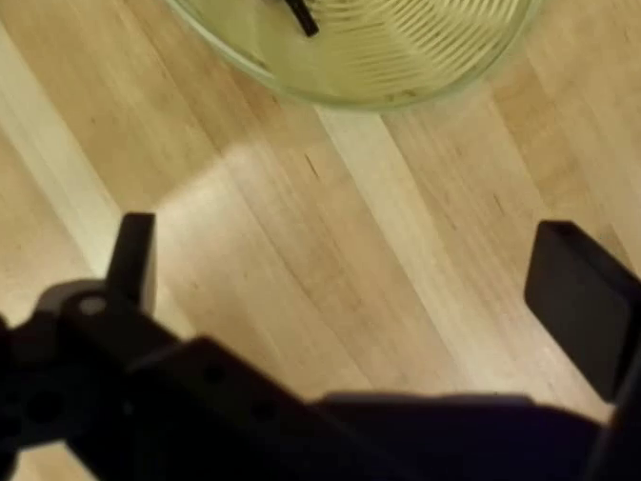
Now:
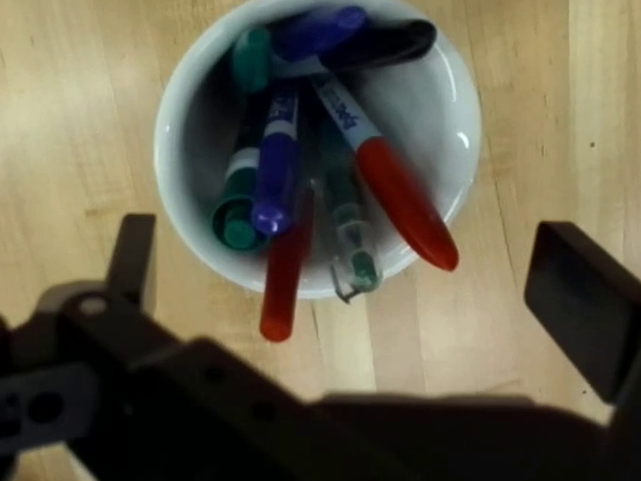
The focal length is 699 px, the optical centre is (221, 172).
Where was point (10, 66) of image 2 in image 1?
out of view
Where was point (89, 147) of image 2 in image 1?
out of view
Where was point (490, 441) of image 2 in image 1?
on the gripper
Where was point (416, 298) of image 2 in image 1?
out of view
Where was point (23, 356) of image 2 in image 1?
on the gripper
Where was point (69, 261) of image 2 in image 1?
out of view
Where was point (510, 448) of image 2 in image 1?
on the gripper
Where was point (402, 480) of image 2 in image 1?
on the gripper
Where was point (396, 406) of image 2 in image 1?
on the gripper
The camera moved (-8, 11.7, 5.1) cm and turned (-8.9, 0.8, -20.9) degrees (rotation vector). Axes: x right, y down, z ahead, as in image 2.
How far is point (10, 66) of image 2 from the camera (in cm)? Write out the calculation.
Same point in image 1: out of view, so can't triangulate
Depth by eye ≈ 32.0 cm
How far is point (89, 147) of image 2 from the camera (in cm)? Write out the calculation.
Same point in image 1: out of view, so can't triangulate
Depth by eye ≈ 33.4 cm
